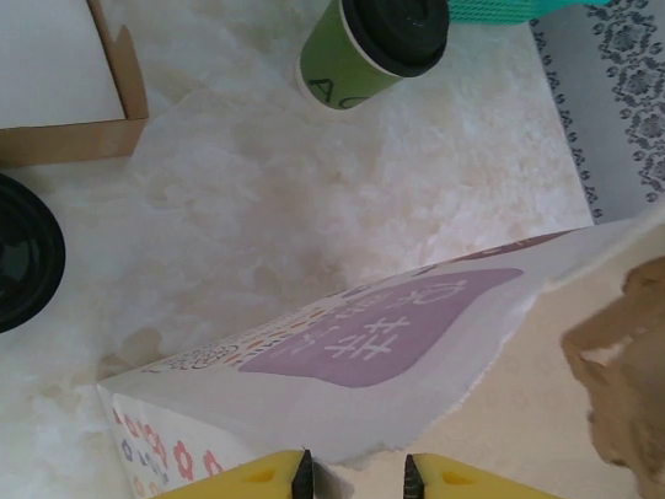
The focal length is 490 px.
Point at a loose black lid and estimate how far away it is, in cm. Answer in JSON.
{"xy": [6, 252], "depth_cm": 26.7}
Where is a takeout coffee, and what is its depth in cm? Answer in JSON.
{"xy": [370, 43], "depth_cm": 32.2}
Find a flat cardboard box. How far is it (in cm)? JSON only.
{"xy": [44, 86], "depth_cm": 29.5}
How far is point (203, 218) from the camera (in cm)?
35.3
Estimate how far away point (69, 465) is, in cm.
28.7
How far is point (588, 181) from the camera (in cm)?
71.8
